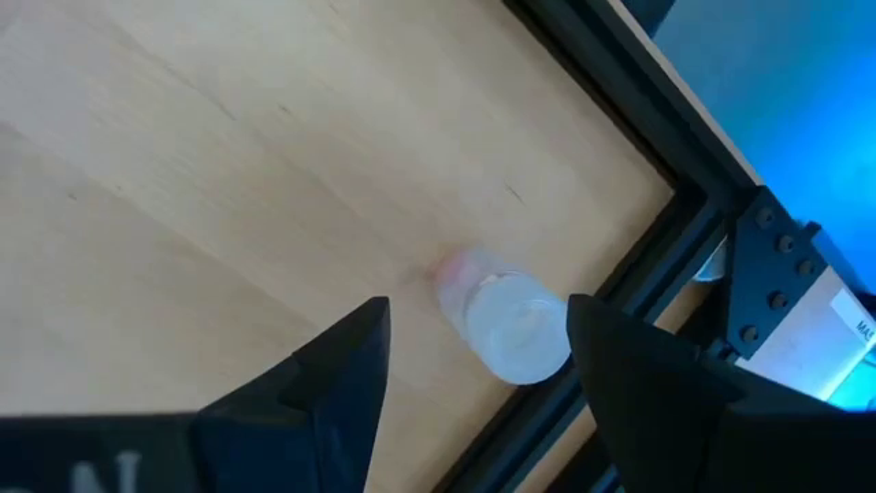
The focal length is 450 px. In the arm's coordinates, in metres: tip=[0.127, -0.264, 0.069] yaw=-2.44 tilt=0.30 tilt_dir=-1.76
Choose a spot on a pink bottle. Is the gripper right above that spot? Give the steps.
Pink bottle: pixel (509, 318)
Where the gripper would land: (414, 260)
Offset right in the picture: about 0.019 m
Offset up in the picture: about -0.008 m
Picture right, in the arm's axes = (cos(yaw), sin(yaw)) = (cos(-2.44), sin(-2.44)) = (-0.764, -0.645)
Picture up, in the arm's axes = (-sin(yaw), cos(yaw)) = (0.645, -0.764)
Move = offset right * picture right + offset up * picture up = 0.019 * (-0.764, -0.645) + (-0.008) * (0.645, -0.764) = (-0.020, -0.006) m
New position = tip + move = (0.127, -0.264) + (-0.020, -0.006) = (0.107, -0.270) m
Distance to move = sqrt((-0.020)^2 + (-0.006)^2) = 0.021 m
Lined up (within 0.02 m)? 0.021 >= 0.02, so no
